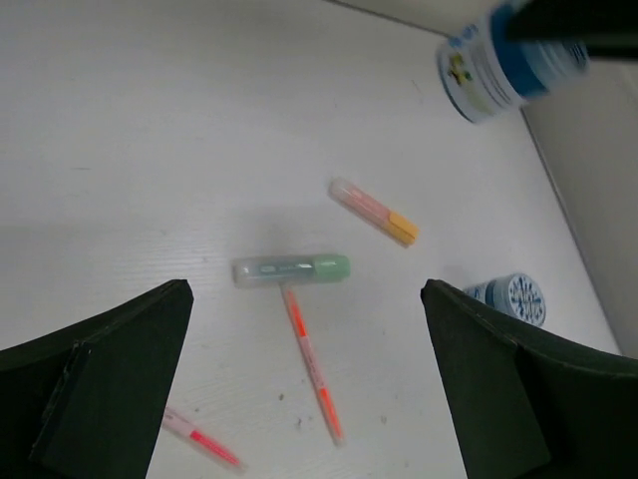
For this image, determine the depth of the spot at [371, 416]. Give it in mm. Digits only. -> 369
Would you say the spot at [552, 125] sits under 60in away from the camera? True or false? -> true
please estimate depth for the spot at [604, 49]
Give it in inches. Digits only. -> 9.5
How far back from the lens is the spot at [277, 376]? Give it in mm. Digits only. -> 339
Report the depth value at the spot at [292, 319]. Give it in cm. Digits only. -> 36.2
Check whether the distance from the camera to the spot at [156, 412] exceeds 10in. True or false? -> false
